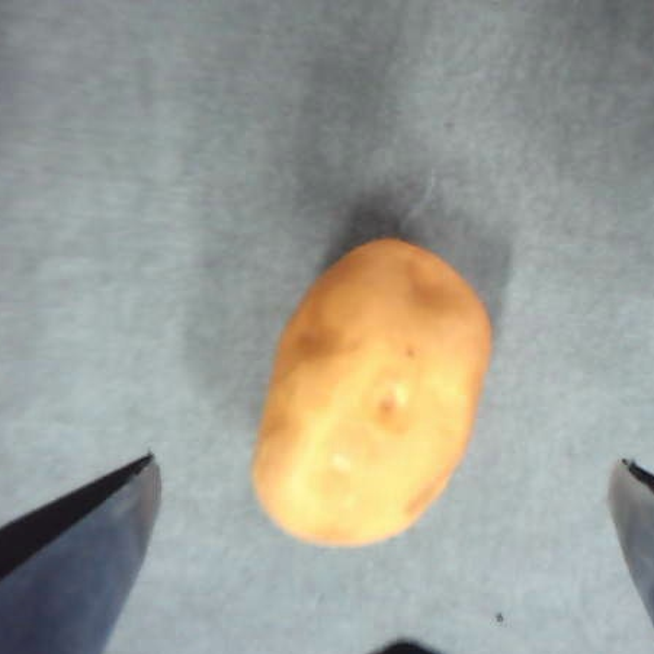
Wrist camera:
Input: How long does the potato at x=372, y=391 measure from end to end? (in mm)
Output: 90mm
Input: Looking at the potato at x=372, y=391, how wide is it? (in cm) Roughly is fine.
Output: 6cm
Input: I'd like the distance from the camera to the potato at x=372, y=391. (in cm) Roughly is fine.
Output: 18cm
